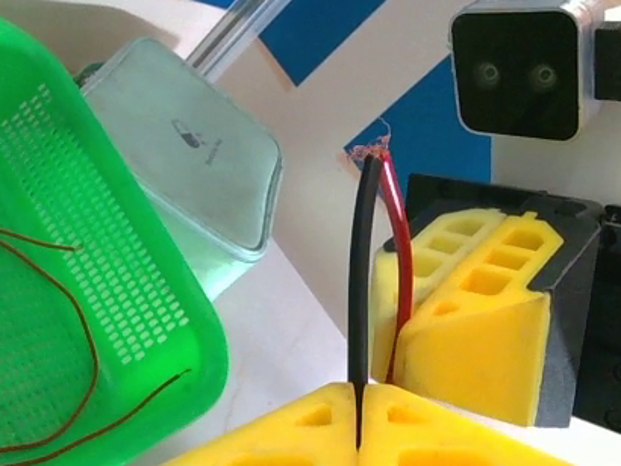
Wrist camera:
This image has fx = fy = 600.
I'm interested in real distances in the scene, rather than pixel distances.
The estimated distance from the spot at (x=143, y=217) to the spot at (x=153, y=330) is 3.5 in.
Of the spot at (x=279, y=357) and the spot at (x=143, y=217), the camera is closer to the spot at (x=143, y=217).
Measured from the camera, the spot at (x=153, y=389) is 18.4 in away.
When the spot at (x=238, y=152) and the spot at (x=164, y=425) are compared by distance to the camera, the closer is the spot at (x=164, y=425).
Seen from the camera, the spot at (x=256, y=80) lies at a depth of 33.9 in.
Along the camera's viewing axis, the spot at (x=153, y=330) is 18.9 in out.
